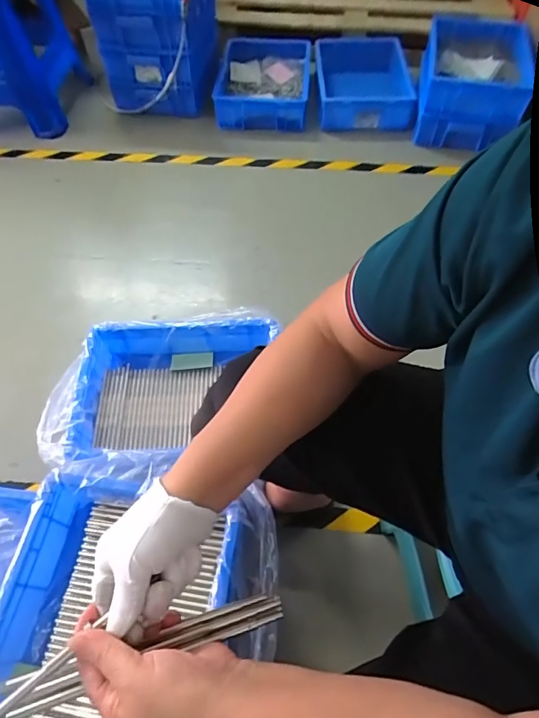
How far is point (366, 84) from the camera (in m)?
1.410
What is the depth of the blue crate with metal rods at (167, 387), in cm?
93.7
